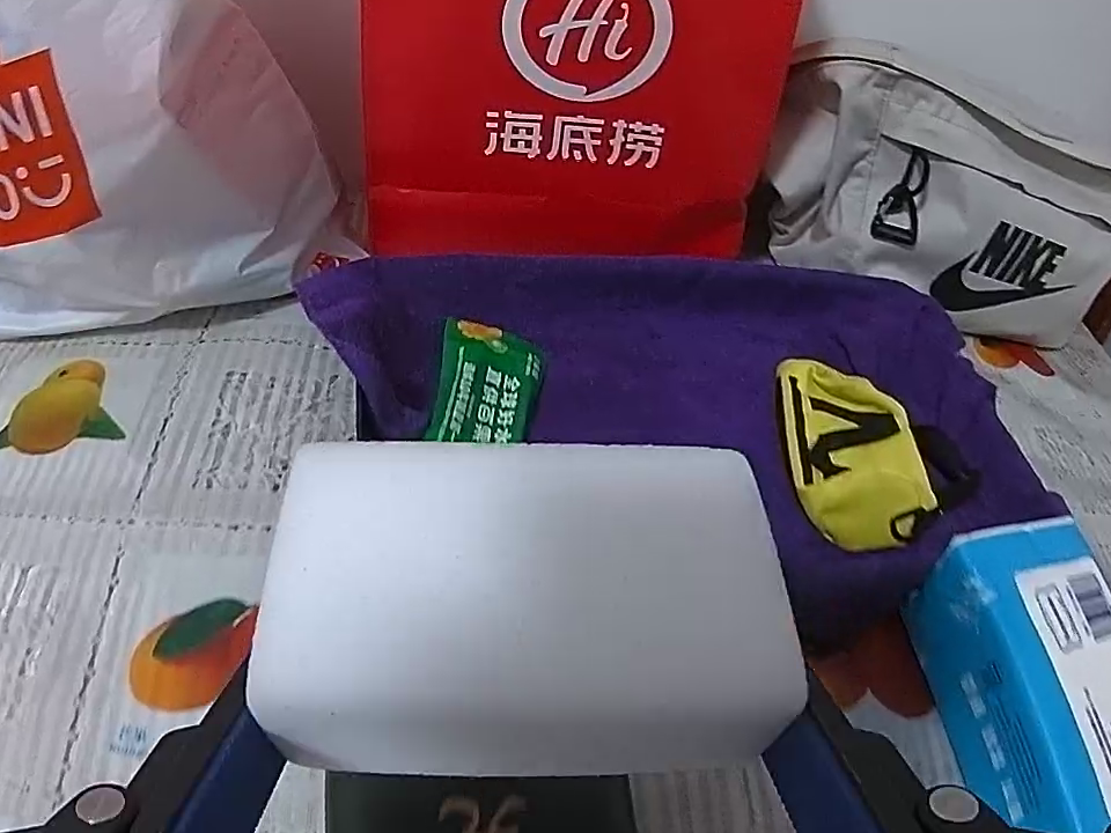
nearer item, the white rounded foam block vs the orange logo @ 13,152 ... the white rounded foam block
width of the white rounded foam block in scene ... 5.1 centimetres
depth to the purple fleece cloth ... 37.5 centimetres
